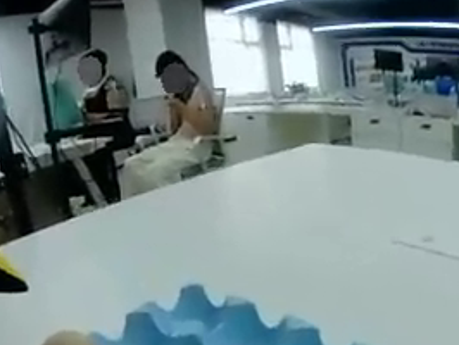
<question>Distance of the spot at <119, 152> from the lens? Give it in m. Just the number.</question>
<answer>2.40</answer>
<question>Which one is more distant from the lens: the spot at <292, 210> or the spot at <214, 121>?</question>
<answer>spot at <214, 121></answer>
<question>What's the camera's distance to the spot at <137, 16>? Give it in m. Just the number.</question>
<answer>4.24</answer>
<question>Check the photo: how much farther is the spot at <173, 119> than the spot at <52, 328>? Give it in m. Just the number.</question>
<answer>2.08</answer>
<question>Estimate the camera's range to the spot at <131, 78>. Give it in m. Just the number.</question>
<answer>4.81</answer>
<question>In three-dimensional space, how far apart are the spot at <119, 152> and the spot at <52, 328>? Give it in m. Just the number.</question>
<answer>2.24</answer>
